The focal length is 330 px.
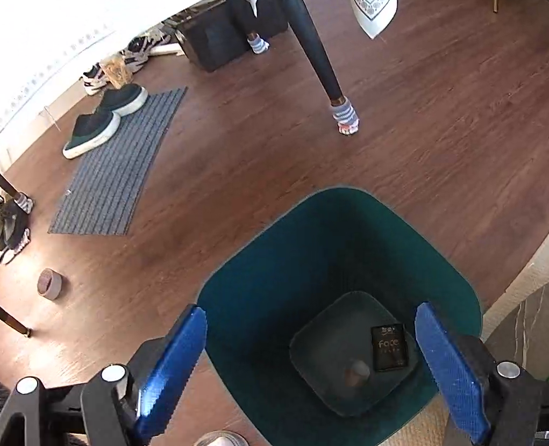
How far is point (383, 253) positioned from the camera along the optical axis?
386mm

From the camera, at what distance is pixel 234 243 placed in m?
0.68

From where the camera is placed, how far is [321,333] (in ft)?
1.74

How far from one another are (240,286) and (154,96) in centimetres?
98.8

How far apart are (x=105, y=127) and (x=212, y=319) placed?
3.149 feet

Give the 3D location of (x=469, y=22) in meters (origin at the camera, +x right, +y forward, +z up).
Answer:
(0.675, 0.861, 0.718)

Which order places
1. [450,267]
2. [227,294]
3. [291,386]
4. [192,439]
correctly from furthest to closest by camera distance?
[192,439] > [291,386] > [227,294] > [450,267]

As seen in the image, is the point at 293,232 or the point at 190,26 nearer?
the point at 293,232

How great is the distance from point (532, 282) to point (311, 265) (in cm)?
41.0

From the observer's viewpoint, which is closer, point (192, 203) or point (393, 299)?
point (393, 299)

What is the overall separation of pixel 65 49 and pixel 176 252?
49.3 centimetres

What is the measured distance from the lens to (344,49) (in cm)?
92.5

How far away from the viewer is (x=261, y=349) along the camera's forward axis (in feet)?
1.49

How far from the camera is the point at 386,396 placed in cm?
44.5

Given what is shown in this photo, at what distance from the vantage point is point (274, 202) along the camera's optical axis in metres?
0.70

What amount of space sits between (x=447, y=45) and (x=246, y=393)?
41.57 inches

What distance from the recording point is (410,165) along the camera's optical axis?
25.49 inches

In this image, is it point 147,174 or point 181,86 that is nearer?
point 147,174

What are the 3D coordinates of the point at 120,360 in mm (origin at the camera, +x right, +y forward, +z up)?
(-342, 621, -298)

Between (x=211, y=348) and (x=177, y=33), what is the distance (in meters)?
1.01

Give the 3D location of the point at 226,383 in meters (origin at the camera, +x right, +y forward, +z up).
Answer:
(-0.045, 0.266, -0.141)

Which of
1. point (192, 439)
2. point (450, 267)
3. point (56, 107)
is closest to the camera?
point (450, 267)

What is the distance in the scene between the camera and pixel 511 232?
0.51 metres
